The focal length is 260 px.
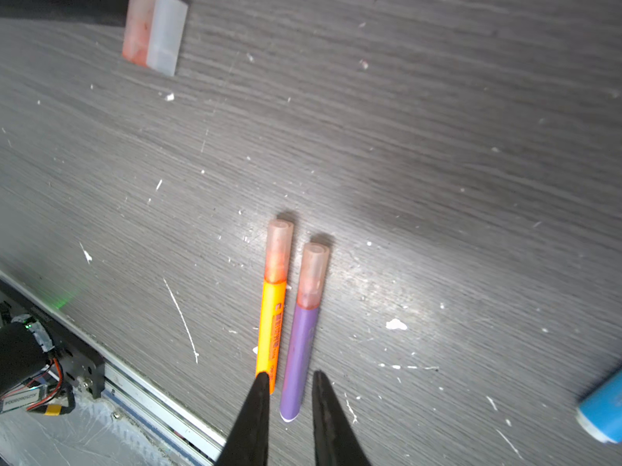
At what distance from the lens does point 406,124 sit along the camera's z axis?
0.128 m

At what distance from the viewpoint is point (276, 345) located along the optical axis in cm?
18.1

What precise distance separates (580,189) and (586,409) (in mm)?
99

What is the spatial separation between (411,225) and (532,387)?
102mm

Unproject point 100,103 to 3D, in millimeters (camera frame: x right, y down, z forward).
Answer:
(-154, -89, 182)

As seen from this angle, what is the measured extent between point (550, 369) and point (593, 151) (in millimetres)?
99

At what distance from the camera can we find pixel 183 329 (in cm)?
22.3

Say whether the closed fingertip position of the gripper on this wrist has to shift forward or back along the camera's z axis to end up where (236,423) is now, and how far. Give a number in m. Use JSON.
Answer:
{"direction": "back", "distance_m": 0.026}

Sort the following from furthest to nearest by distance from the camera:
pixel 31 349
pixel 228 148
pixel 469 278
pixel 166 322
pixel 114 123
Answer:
pixel 31 349
pixel 166 322
pixel 114 123
pixel 228 148
pixel 469 278

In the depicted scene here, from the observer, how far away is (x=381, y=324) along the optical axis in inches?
6.34

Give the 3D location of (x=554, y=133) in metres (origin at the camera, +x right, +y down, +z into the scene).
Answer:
(0.098, -0.038, 0.113)

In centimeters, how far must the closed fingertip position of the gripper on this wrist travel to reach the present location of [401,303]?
8.5

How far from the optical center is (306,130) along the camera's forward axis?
142 millimetres

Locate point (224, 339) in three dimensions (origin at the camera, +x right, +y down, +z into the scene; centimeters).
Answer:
(-7.1, 8.2, 20.9)

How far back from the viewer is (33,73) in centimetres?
19.4

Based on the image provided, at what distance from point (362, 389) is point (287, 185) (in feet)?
0.451

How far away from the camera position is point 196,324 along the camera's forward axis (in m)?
0.216

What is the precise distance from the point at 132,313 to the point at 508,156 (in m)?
0.303

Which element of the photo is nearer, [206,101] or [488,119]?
[488,119]

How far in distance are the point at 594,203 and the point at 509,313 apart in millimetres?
57

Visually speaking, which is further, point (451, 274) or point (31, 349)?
point (31, 349)

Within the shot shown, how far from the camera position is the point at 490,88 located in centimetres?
11.5

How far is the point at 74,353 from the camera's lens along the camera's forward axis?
0.279m

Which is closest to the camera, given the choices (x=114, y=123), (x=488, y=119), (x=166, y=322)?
(x=488, y=119)

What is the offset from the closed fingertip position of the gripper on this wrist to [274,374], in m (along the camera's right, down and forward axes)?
(-0.021, 0.047, 0.098)

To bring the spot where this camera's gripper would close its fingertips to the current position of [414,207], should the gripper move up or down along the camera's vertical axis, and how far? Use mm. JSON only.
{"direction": "up", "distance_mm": 63}

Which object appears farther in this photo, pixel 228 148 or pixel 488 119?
pixel 228 148
